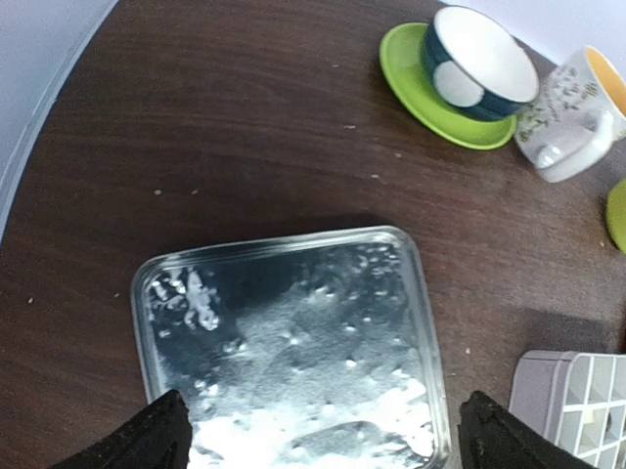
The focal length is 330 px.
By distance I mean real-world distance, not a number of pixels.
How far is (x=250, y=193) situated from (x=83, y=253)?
0.125 m

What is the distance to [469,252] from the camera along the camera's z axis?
0.248 m

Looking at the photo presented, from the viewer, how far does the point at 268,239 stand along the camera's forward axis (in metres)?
0.208

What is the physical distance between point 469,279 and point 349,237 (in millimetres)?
105

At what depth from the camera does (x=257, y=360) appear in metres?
0.195

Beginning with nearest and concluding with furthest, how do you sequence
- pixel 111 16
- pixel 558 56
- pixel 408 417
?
pixel 408 417, pixel 111 16, pixel 558 56

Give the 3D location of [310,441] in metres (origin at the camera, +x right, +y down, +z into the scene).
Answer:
(-0.007, 0.128, 0.189)

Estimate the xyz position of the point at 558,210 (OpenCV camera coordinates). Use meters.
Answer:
(0.254, -0.036, 0.289)

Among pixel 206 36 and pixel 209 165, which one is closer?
pixel 209 165

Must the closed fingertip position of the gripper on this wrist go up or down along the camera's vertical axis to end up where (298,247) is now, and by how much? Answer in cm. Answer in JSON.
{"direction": "up", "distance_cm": 5.1}

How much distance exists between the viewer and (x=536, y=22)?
342 millimetres

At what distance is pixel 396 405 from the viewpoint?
0.675ft

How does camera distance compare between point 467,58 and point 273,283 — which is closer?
point 273,283

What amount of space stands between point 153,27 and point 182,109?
0.363 feet

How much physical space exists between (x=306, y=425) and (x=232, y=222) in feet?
0.466

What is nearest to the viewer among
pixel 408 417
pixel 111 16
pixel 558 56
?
pixel 408 417

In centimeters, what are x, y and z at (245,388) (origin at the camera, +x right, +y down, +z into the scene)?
(-4.7, 9.0, 18.9)

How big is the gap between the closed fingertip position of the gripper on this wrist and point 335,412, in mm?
119

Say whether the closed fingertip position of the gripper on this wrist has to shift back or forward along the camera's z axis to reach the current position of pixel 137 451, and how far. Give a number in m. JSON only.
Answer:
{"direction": "back", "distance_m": 0.031}

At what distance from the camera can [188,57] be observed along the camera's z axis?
23.2cm

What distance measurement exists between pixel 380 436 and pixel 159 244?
196 mm

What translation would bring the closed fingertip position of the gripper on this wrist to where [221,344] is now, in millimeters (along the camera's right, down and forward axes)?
(-63, 9, 99)

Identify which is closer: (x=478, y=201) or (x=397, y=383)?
(x=397, y=383)

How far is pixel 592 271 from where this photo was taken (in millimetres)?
286

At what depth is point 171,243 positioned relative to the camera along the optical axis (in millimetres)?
199

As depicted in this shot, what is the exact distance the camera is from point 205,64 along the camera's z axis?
23.3 centimetres

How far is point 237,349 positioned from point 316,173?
132 mm
